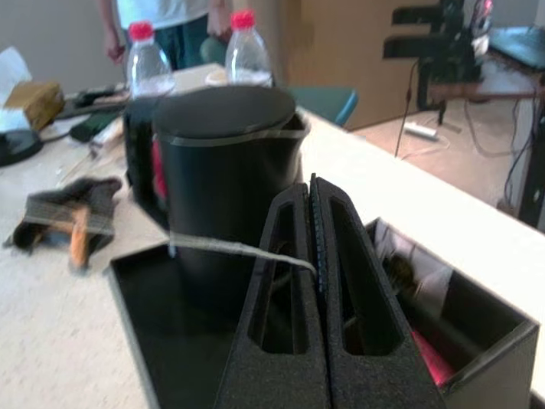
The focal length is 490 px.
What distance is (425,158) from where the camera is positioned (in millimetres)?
2431

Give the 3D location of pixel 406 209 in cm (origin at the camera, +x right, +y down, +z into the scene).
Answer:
(15.8, 0.6, 58.6)

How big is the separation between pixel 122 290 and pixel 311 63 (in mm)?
2204

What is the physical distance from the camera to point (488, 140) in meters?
2.471

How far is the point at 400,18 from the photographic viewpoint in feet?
4.727

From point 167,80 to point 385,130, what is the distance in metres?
2.231

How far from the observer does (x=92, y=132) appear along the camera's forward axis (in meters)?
0.877

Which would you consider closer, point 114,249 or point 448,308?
point 448,308

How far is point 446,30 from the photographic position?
43.45 inches

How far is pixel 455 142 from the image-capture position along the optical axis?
2.497 meters

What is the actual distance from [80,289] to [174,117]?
0.244m

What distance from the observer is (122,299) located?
18.88 inches

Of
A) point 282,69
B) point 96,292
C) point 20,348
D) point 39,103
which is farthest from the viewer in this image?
point 282,69

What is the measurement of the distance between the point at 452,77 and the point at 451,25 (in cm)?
11.1

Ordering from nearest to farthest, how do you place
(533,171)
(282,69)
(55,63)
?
(533,171)
(55,63)
(282,69)

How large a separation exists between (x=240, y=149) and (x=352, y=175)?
1.136 ft

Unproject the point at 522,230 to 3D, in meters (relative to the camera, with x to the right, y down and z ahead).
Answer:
(0.268, 0.027, 0.528)

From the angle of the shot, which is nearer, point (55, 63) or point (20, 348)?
point (20, 348)

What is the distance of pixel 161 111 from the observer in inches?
16.31

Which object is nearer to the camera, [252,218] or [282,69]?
[252,218]

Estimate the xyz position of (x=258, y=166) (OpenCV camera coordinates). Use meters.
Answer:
(-0.011, -0.029, 0.375)

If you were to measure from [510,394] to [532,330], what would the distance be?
0.140ft

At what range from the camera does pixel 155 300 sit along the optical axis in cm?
48.9
